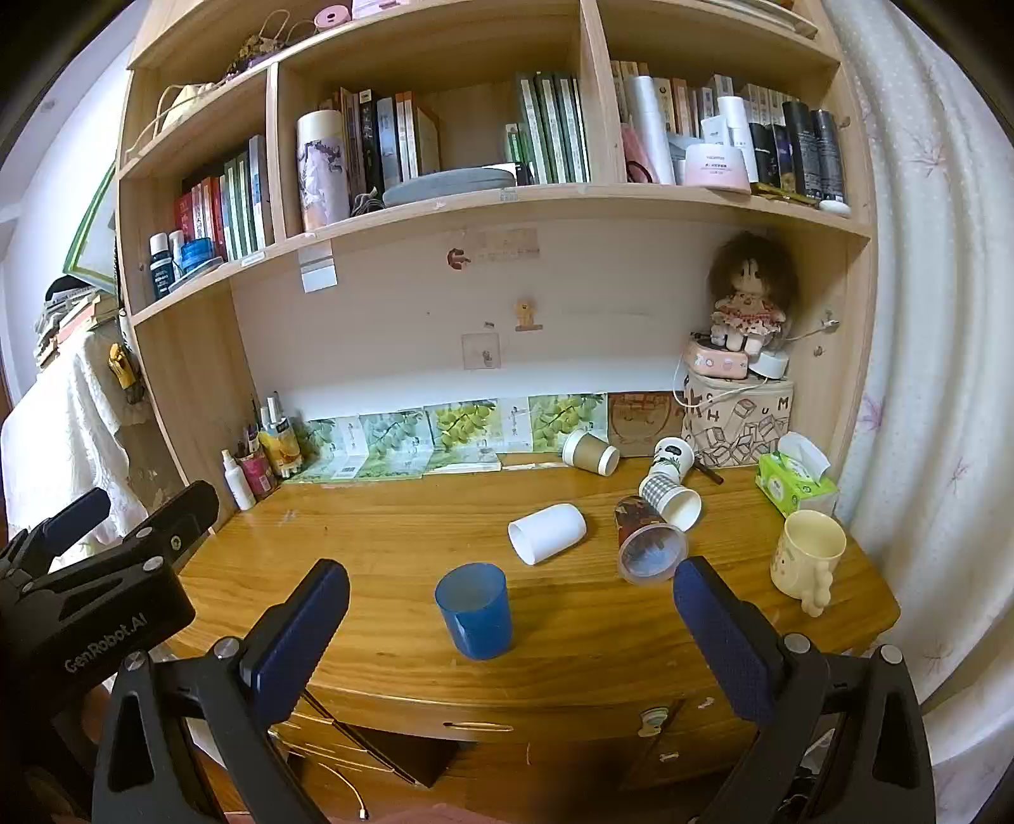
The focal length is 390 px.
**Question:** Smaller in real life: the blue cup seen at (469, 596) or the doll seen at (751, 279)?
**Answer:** blue cup

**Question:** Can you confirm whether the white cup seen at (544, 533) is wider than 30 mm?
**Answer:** Yep.

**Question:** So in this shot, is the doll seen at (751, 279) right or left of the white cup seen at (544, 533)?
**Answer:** right

